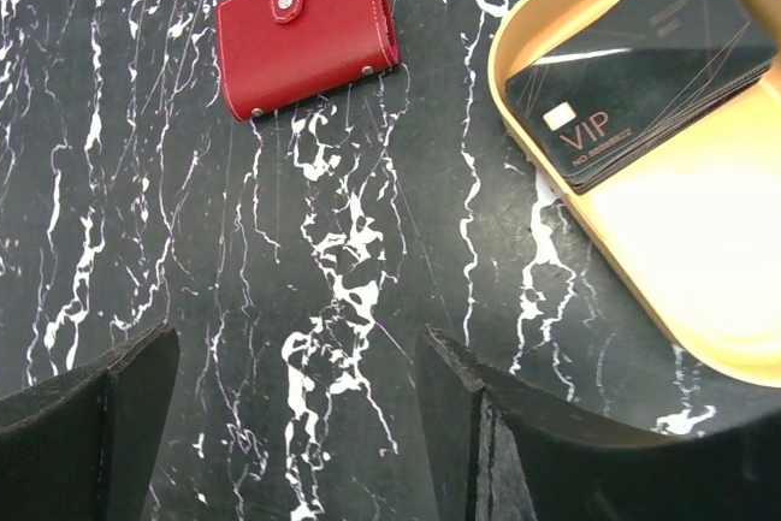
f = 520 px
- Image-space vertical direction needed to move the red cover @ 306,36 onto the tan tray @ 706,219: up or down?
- Down.
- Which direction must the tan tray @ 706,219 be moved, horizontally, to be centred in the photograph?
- Left.
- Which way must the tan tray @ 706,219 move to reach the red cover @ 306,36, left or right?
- Left.
